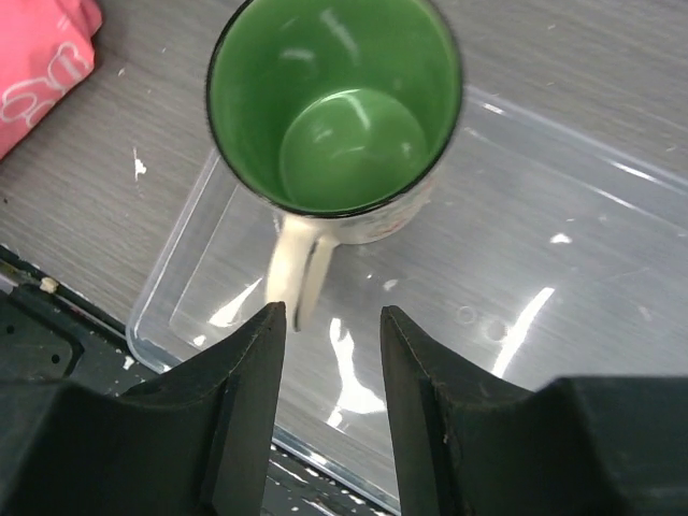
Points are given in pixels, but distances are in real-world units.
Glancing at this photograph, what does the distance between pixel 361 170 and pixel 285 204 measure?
103 millimetres

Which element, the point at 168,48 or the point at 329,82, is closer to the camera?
the point at 329,82

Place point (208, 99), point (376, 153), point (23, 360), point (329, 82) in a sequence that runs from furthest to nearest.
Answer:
1. point (23, 360)
2. point (376, 153)
3. point (329, 82)
4. point (208, 99)

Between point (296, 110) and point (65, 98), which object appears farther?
point (65, 98)

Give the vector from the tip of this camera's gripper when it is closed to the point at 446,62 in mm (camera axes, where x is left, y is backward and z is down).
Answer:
(-43, -7, -92)

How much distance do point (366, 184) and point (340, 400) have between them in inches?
5.36

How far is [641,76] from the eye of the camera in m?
0.249

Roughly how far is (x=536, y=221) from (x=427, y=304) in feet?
0.273

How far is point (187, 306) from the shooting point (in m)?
0.283

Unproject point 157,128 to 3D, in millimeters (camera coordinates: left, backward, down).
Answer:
(124, -289, -92)

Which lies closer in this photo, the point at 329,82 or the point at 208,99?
the point at 208,99

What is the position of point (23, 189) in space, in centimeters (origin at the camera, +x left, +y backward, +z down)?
(22.7, -30.1, -5.3)

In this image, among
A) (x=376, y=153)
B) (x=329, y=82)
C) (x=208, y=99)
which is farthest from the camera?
(x=376, y=153)

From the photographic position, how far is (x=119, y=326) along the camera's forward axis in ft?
0.952

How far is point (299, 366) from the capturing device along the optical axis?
0.893 ft

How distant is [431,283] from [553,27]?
0.174 metres

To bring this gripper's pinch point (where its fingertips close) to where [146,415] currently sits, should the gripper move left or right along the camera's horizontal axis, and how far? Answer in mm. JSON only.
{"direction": "left", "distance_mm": 19}

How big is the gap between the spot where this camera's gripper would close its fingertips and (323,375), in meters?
0.133

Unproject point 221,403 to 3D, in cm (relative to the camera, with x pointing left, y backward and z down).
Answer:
(2.0, -7.1, 2.4)

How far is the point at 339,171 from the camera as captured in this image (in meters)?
0.253

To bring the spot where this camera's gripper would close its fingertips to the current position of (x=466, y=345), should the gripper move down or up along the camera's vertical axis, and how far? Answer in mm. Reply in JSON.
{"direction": "down", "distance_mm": 33}

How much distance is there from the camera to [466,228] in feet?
0.855

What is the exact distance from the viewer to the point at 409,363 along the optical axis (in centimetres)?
9.0

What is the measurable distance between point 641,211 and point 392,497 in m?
0.230

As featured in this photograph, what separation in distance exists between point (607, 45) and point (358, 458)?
29.6 cm

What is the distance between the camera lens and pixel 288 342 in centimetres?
27.4

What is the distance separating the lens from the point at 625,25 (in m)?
0.251
